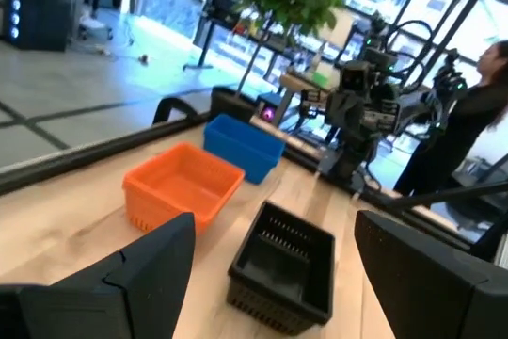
Question: Under 600 mm from my fingertips to the baskets located at (275,226)? Answer yes or no.
Answer: Yes.

